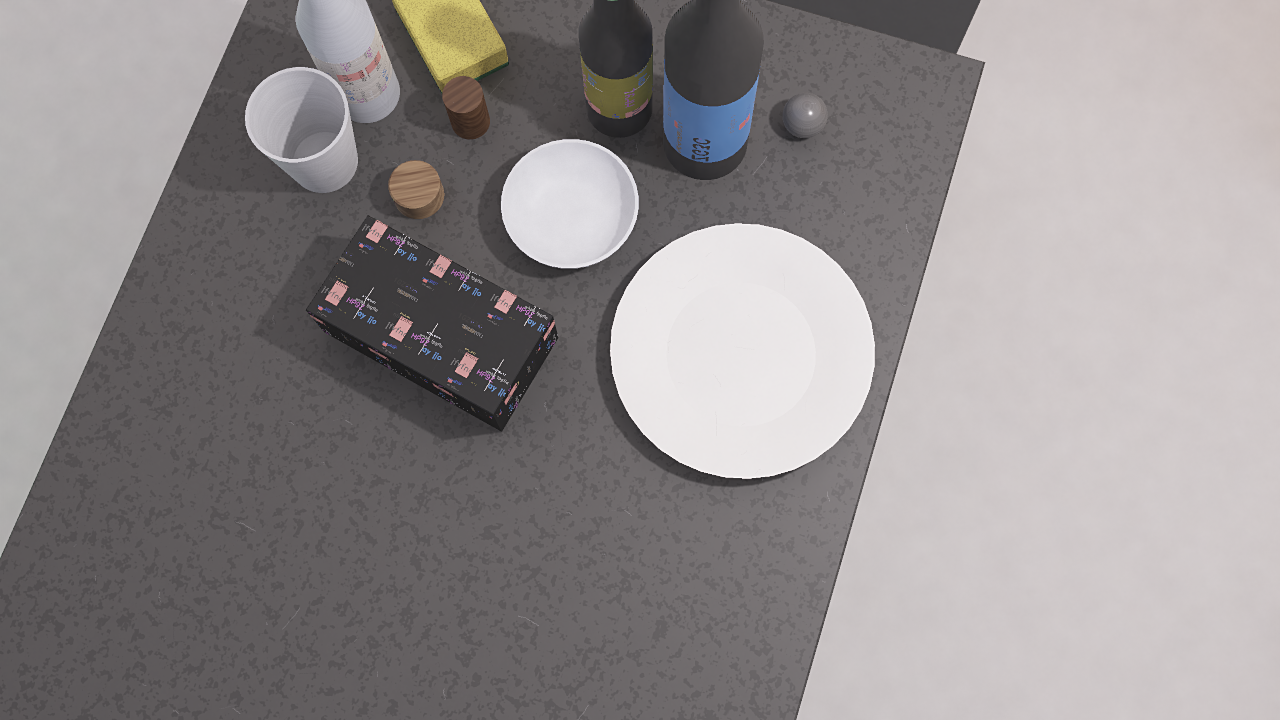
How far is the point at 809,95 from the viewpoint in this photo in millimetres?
1197

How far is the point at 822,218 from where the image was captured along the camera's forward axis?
1205 mm

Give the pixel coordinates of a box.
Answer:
[434, 322]

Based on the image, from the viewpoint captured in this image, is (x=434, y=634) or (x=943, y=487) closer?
(x=434, y=634)

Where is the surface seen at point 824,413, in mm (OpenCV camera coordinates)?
(155, 45, 1147)

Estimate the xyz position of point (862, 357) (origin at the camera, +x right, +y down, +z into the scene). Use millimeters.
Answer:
(188, -2, 1153)

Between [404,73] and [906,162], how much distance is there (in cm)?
46.1

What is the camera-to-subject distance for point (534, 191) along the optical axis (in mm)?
1206

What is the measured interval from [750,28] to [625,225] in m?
0.23

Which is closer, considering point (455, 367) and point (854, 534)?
point (455, 367)

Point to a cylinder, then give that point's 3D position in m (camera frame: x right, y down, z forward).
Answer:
[416,189], at (-0.194, -0.148, 1.185)

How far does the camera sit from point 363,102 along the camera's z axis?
1.19 m

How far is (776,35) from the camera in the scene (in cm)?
125.2

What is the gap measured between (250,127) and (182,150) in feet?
0.44

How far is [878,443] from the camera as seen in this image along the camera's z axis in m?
1.83

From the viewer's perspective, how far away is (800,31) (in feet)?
4.11

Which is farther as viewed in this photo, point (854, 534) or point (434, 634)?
point (854, 534)

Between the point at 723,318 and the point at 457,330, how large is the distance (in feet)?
0.76

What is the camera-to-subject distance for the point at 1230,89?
6.442ft
